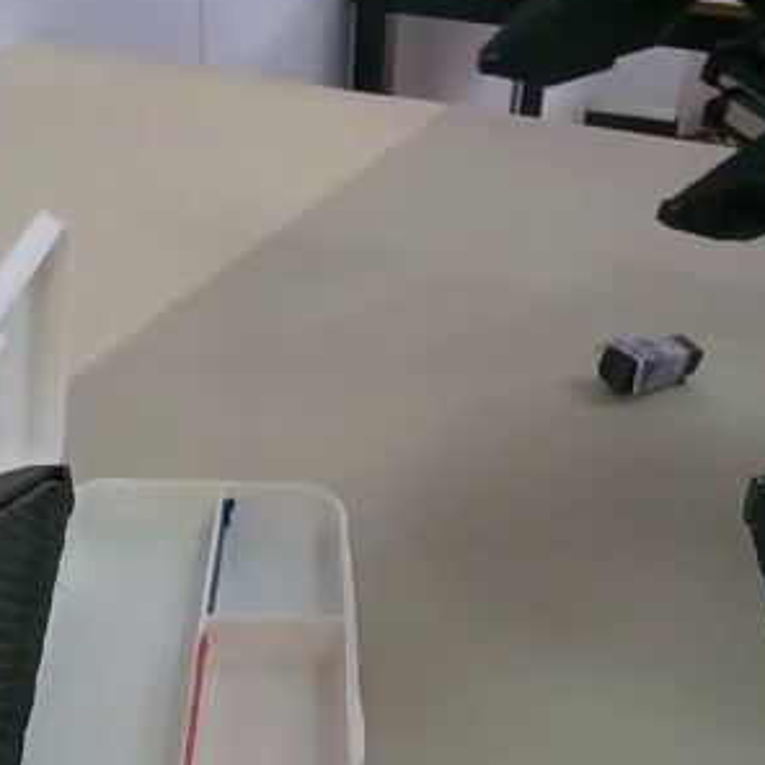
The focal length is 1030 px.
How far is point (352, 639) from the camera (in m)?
0.24
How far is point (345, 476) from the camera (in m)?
0.32
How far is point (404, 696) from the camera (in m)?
0.24
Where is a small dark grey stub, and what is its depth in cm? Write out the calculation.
Location: (647, 365)
Endpoints: (597, 368), (698, 363)
Apparent size = √((698 − 597)² + (368 − 363)²) = 101 px
True size ≈ 3.9 cm
Distance from the camera = focal length × true size / apparent size = 1030 × 3.9 / 101 = 39.8 cm
